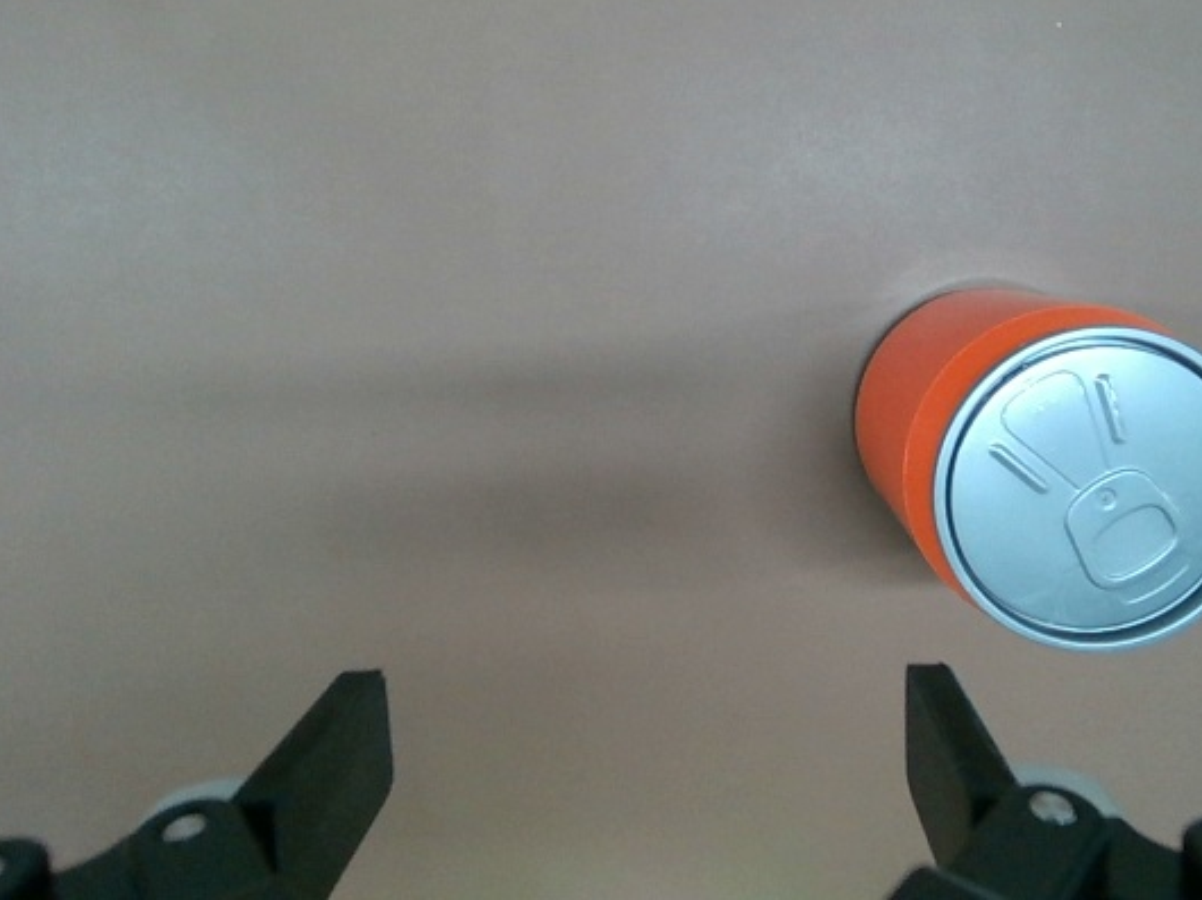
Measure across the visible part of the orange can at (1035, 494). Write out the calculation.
Real size ~ 16.4 cm
Endpoints: (968, 596), (1151, 321)
Size in the image = sqrt((1151 - 968)**2 + (596 - 321)**2) = 330 px
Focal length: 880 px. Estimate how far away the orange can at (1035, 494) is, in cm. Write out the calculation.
Distance from the camera = focal length * real size / size in the image = 880 * 16.4 / 330 = 43.7 cm
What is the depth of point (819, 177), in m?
0.610
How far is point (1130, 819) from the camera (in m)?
0.665
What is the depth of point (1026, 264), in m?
0.613
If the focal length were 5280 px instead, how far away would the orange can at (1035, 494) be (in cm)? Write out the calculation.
Distance from the camera = focal length * real size / size in the image = 5280 * 16.4 / 330 = 262.4 cm
